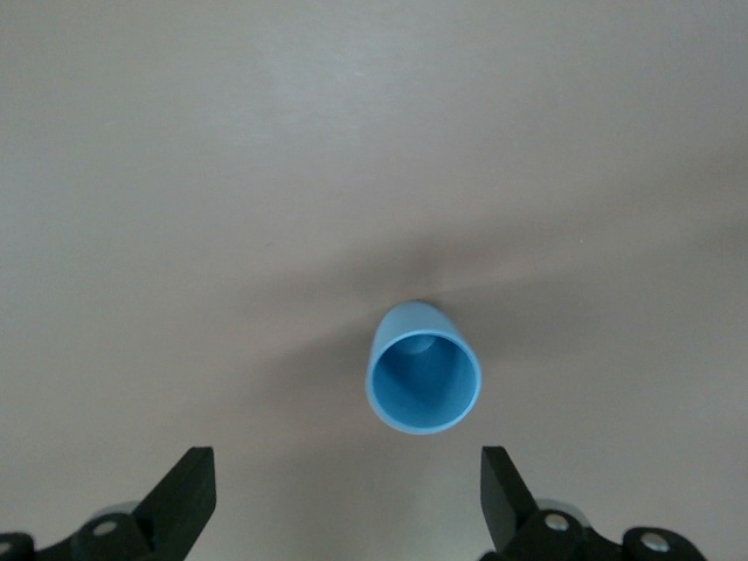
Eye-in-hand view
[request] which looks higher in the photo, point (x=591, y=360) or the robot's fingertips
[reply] Point (x=591, y=360).
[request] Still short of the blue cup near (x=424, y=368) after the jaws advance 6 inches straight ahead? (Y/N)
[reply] Y.
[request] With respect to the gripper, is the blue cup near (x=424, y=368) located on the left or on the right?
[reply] Right.
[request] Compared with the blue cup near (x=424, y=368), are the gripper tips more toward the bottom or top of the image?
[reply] Bottom.
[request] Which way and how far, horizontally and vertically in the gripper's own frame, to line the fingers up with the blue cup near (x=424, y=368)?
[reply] 2.0 inches to the right / 1.2 inches down.
